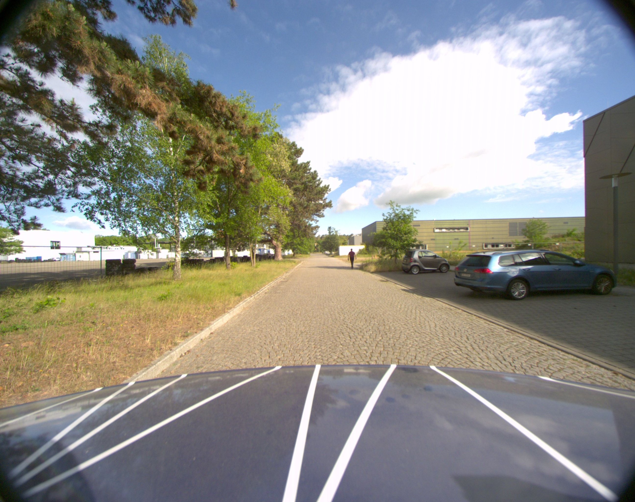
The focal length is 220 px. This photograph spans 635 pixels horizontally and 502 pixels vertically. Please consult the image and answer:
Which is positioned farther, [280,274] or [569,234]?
[569,234]

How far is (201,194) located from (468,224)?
80849 mm

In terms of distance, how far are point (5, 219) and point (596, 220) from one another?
29.8 m

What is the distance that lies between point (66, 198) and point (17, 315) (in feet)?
12.4

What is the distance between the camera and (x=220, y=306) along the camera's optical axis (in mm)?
5851

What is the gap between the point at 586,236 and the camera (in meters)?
15.5

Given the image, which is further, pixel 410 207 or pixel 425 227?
pixel 425 227

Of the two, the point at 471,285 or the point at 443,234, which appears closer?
the point at 471,285

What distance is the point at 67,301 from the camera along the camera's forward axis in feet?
20.6

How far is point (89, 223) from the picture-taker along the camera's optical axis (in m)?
8.89

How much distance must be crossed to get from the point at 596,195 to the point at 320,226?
27.5 metres

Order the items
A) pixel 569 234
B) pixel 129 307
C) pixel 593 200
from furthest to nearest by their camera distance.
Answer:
pixel 569 234 → pixel 593 200 → pixel 129 307

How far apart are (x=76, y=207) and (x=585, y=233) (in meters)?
28.8

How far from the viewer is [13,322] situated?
4.42m

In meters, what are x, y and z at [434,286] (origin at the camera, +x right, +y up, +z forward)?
(5.24, -1.49, 10.13)

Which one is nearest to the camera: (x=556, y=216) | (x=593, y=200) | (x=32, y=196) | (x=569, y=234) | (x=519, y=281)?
(x=519, y=281)

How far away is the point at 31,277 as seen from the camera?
17.0m

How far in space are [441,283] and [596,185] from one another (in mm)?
14711

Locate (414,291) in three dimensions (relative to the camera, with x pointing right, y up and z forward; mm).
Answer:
(3959, -1574, 9246)

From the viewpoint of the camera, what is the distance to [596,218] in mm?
14967

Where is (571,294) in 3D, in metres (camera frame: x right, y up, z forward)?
(8.44, -1.35, 7.46)

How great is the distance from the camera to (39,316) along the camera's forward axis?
4811mm

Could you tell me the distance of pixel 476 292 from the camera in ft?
22.8
